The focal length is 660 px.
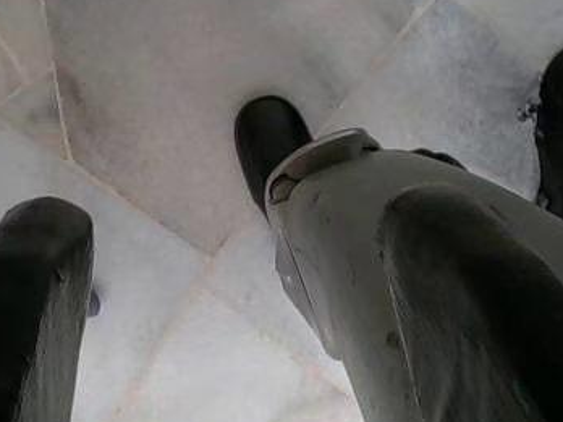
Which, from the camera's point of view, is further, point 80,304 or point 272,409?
point 272,409

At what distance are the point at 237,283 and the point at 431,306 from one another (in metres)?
0.58

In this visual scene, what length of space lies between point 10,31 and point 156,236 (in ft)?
0.80

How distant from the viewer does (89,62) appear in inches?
23.65

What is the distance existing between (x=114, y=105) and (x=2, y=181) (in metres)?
0.14

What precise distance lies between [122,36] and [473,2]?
330 mm

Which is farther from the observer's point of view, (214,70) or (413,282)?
(214,70)

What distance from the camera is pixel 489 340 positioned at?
2.91 inches

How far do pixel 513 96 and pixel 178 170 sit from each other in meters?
0.33

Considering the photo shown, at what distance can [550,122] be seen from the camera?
64.1cm

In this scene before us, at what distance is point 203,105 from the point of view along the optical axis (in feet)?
2.04

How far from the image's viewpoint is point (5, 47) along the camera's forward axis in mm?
589

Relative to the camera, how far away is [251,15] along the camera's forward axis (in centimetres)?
60.8

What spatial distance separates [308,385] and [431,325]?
2.046ft

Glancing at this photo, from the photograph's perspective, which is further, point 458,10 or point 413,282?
point 458,10

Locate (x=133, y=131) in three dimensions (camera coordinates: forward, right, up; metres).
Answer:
(0.619, -0.144, 0.077)

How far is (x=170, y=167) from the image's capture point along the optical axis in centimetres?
63.0

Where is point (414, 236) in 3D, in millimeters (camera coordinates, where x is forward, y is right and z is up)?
(95, 18, -4)

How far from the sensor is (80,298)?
9.3 cm

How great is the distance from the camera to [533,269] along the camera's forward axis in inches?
3.19

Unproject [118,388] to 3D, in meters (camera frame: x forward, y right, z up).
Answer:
(0.674, -0.170, -0.186)
